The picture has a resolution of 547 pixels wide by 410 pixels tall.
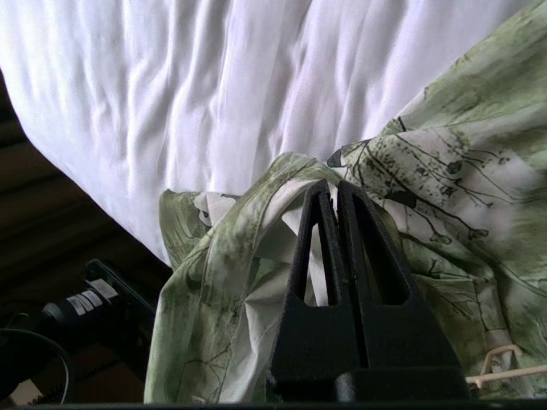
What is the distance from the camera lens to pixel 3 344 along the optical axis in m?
0.436

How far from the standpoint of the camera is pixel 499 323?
17.7cm

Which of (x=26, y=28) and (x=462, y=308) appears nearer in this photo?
(x=462, y=308)

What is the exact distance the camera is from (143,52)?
1.154ft

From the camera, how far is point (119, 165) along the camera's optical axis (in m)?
0.463

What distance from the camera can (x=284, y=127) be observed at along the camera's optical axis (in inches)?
10.80

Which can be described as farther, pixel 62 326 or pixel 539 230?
pixel 62 326

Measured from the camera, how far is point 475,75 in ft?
0.532

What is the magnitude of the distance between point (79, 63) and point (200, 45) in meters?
0.205

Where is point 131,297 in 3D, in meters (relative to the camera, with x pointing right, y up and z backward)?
(-0.198, -0.130, -0.535)

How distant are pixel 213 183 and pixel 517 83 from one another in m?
0.261

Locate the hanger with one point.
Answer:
(545,370)

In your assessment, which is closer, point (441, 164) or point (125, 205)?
point (441, 164)

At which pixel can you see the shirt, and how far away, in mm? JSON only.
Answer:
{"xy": [454, 200], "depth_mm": 186}

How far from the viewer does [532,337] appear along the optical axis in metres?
0.178

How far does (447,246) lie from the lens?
18.2cm

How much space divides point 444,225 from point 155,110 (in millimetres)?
298

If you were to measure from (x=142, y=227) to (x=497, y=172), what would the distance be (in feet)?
1.377

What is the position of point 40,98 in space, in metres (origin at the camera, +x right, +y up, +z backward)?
(-0.319, 0.146, -0.534)
